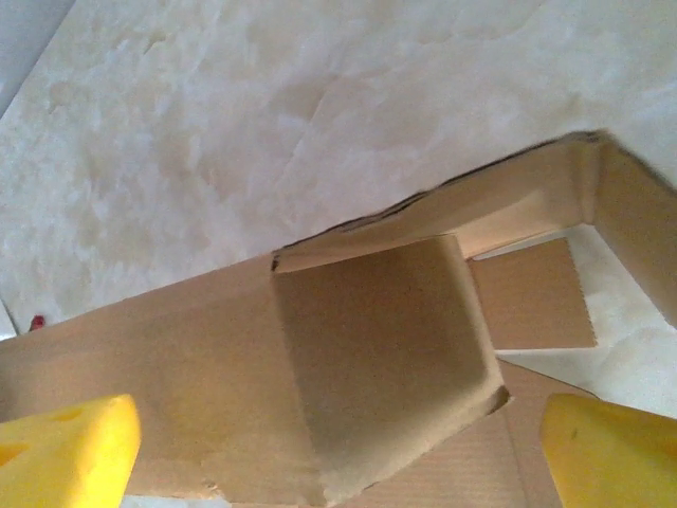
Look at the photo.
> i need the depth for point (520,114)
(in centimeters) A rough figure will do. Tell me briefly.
Its depth is about 20 centimetres.
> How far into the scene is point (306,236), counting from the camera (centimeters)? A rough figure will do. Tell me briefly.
Maybe 26 centimetres.
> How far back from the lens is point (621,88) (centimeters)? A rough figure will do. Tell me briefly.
Depth: 18 centimetres.
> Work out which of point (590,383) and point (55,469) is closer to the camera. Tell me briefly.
Closer: point (55,469)
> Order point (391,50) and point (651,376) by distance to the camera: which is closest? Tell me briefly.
Point (651,376) is closer to the camera.
